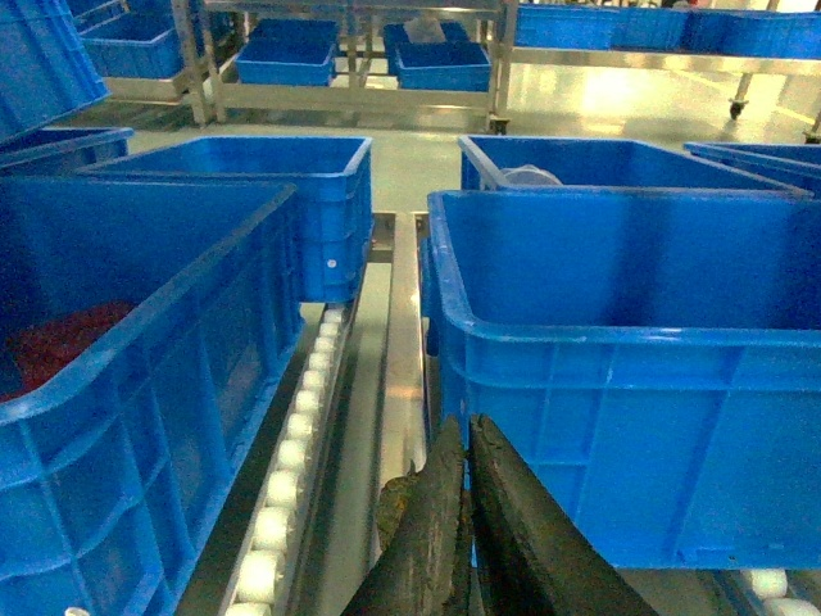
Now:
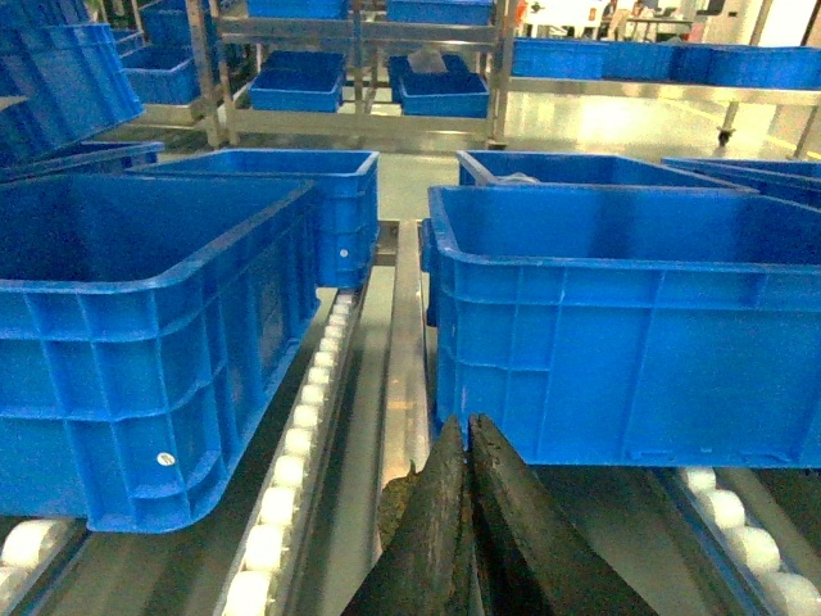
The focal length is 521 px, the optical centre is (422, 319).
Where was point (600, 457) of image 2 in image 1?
[646, 558]
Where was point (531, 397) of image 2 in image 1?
[562, 493]
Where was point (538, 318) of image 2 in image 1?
[575, 404]
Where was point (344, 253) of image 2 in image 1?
[332, 263]
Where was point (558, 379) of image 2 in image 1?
[597, 472]
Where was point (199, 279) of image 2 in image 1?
[117, 368]
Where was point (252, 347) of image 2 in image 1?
[210, 415]
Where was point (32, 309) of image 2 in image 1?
out of view
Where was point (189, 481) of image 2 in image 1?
out of view
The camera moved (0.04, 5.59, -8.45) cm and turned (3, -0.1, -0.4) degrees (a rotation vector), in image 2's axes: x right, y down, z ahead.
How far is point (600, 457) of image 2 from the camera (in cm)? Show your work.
Same point in image 1: (646, 558)
Lens distortion: small
Without the rotation = (646, 558) rotated by (-3, 0.1, 0.4) degrees = (651, 594)
Disparity in y = 594 - 457 = 137 px
Pixels from centre = 594 - 319 = 275 px
Depth = (focal length · move down - pixels from centre · move ahead) / disparity = (521 · 5.59 - 275 · (-8.45)) / 137 = (2912.39 - (-2323.75)) / 137 = 5236.14 / 137 = 38.2 cm
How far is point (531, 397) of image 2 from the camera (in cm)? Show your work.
Same point in image 1: (562, 493)
Lens distortion: small
Without the rotation = (562, 493) rotated by (-3, 0.1, 0.4) degrees = (564, 525)
Disparity in y = 525 - 397 = 128 px
Pixels from centre = 525 - 319 = 206 px
Depth = (focal length · move down - pixels from centre · move ahead) / disparity = (521 · 5.59 - 206 · (-8.45)) / 128 = (2912.39 - (-1740.7)) / 128 = 4653.09 / 128 = 36.4 cm
